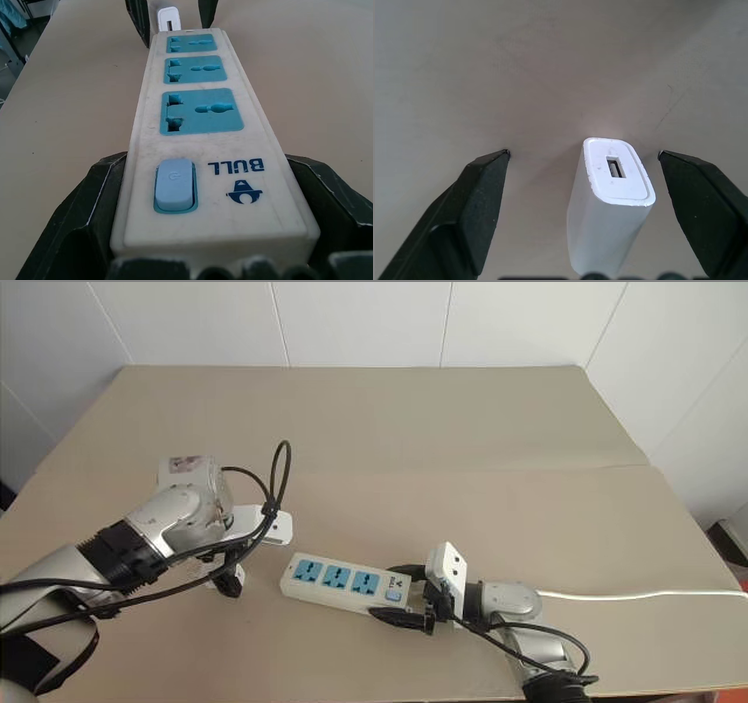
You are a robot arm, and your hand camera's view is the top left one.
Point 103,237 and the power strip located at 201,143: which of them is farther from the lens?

the power strip located at 201,143

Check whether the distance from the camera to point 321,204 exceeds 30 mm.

yes

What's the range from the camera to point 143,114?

around 10.5 cm

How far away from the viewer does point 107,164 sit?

around 7.7 cm

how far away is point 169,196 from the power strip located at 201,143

around 2.6 cm

